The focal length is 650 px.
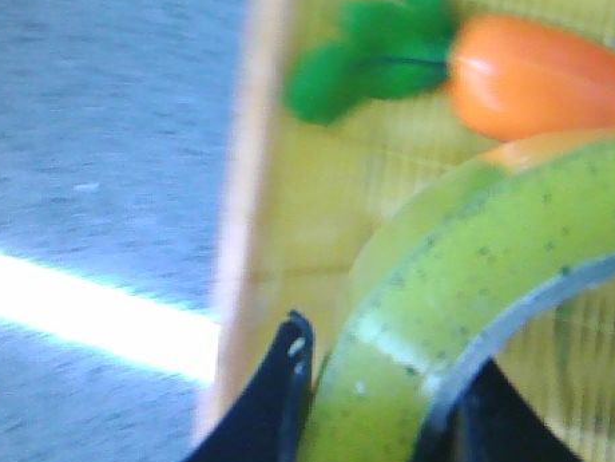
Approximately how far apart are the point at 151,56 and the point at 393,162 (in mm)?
107

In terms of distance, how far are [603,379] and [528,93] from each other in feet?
0.368

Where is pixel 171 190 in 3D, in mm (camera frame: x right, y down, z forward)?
(-54, -16, 264)

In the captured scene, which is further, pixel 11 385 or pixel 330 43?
pixel 11 385

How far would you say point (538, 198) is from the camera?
7.1 cm

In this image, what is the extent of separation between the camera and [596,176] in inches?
2.74

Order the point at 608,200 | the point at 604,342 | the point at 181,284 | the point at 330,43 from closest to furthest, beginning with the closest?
the point at 608,200 → the point at 330,43 → the point at 604,342 → the point at 181,284

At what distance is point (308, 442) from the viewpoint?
0.267 feet

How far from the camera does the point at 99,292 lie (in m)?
0.267

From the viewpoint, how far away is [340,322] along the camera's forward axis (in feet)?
0.283

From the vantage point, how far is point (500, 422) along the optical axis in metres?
0.081

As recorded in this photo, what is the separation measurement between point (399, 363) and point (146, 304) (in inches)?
7.93

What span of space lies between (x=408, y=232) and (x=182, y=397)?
200 mm

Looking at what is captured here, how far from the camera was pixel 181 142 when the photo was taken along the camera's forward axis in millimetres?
264

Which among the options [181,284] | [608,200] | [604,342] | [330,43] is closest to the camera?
[608,200]

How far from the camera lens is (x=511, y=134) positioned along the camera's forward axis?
0.220 meters

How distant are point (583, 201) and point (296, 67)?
0.135 meters

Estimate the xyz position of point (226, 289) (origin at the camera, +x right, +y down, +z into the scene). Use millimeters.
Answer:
(-24, 17, 198)

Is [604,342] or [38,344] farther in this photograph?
[38,344]

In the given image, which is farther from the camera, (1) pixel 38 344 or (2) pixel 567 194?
(1) pixel 38 344

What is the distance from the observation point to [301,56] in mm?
193

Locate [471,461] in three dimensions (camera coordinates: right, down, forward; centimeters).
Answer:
(1.9, 2.6, 7.6)

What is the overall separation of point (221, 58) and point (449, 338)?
0.209m
